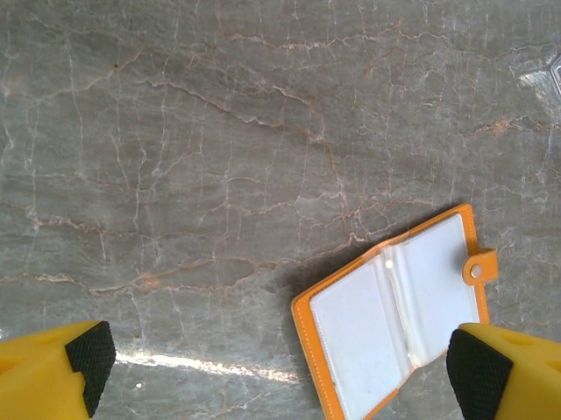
[INFO] L/R of the card holder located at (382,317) w.r.t. gripper: right
[INFO] gripper advance needed to reach the card holder (m): 0.102
